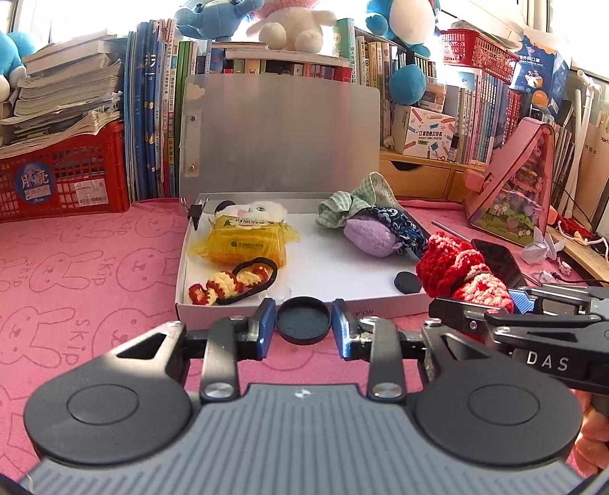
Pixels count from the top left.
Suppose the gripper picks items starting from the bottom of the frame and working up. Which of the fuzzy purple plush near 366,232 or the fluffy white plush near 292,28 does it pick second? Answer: the fluffy white plush
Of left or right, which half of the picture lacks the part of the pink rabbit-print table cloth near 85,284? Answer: right
